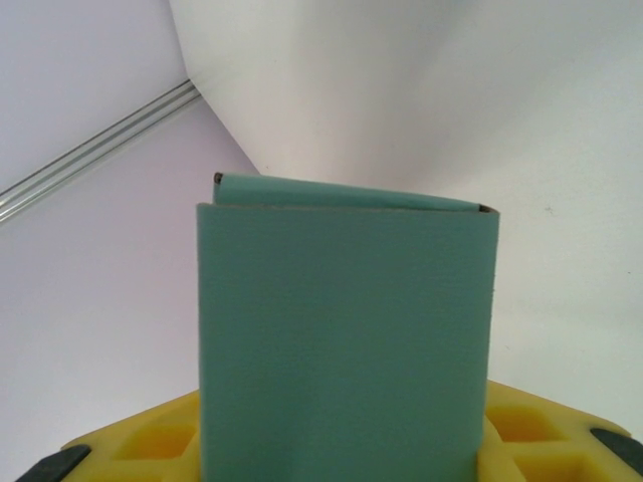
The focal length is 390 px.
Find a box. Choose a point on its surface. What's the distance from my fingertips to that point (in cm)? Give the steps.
Where the fingertips would meet: at (327, 389), depth ≈ 9.4 cm
Box: at (342, 332), depth ≈ 5.6 cm
Ahead = object depth - fingertip depth = 5.6 - 9.4 = -3.8 cm
Right of the fingertips ≈ 0.2 cm
Down from the fingertips ≈ -2.3 cm
Total distance = √(ahead² + right² + down²) = √((-3.8)² + 0.2² + (-2.3)²) = 4.4 cm
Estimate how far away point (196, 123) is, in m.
0.759
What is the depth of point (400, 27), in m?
0.220
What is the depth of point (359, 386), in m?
0.056
